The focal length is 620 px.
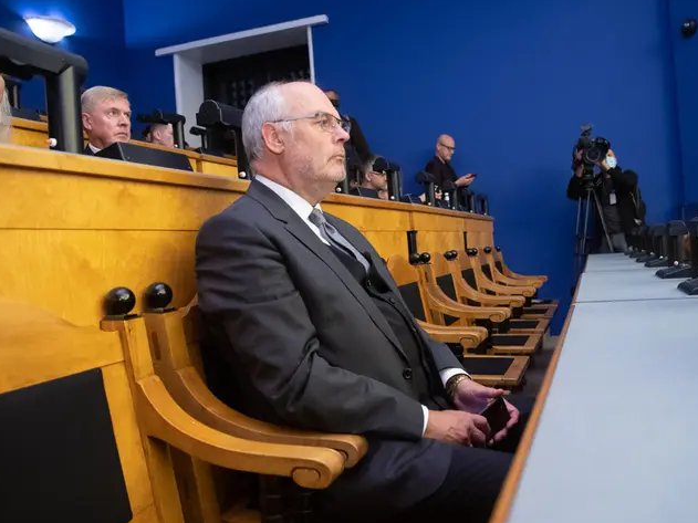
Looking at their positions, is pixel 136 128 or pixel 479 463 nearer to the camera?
pixel 479 463

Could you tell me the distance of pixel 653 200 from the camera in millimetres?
5298

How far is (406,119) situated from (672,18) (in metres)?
2.47

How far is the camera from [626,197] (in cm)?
507

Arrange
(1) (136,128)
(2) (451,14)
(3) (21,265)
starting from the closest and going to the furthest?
(3) (21,265) → (2) (451,14) → (1) (136,128)

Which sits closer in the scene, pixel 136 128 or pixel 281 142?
pixel 281 142

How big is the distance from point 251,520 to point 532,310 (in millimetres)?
3342

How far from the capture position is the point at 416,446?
101 centimetres

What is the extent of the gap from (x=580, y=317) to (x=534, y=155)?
465cm

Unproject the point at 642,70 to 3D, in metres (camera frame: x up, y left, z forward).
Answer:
(1.68, -2.58, 5.29)

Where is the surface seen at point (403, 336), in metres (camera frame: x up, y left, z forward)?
(-0.16, -0.12, 1.34)

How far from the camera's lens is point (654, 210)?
5.29 metres

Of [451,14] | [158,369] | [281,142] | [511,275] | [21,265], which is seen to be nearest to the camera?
[21,265]

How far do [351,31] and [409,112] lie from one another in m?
1.04

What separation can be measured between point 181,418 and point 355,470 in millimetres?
278

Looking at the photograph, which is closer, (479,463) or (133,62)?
(479,463)

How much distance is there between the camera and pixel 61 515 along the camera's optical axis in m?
0.76

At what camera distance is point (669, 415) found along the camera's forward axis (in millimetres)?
606

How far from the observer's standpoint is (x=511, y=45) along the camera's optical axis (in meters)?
5.70

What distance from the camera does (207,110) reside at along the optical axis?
1.37 m

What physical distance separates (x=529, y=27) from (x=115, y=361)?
564 centimetres

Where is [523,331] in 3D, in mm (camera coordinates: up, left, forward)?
(-346, -869, 3037)

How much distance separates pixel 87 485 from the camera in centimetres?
81
